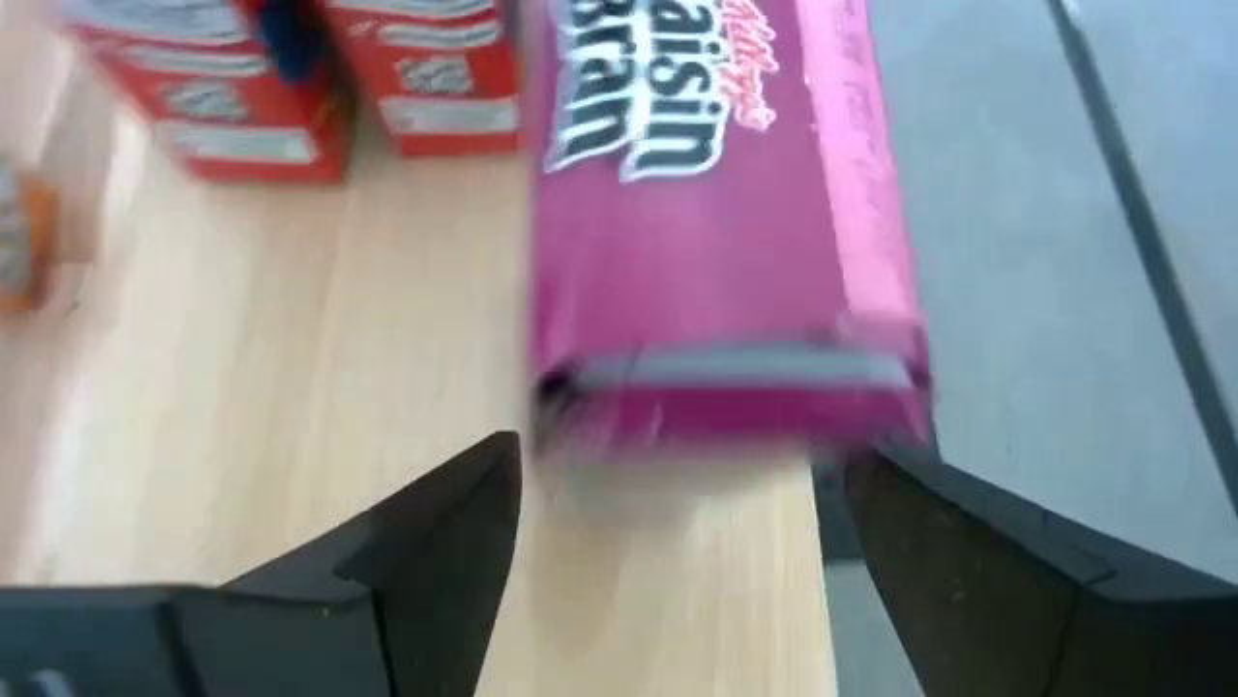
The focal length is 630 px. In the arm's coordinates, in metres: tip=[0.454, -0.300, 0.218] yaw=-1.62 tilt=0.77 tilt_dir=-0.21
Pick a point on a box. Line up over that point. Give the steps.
Box: pixel (726, 184)
Going straight down, the gripper lands at: (686, 457)
Gap right in the picture ≈ -0.010 m (measured parallel to the ground, though from here the point appears right of the landing spot)
Gap up in the picture ≈ 0.013 m
Picture right, in the arm's axes = (cos(yaw), sin(yaw)) = (cos(-1.62), sin(-1.62)) = (-0.049, -0.999)
Picture up, in the arm's axes = (-sin(yaw), cos(yaw)) = (0.999, -0.049)
Move = gap right × picture right + gap up × picture up = -0.010 × (-0.049, -0.999) + 0.013 × (0.999, -0.049) = (0.013, 0.009) m
New position = tip + move = (0.454, -0.300) + (0.013, 0.009) = (0.467, -0.291) m
Length of the move = √(0.013² + 0.009²) = 0.016 m
Lined up before the move (within 0.02 m)? 0.016 < 0.02, so yes
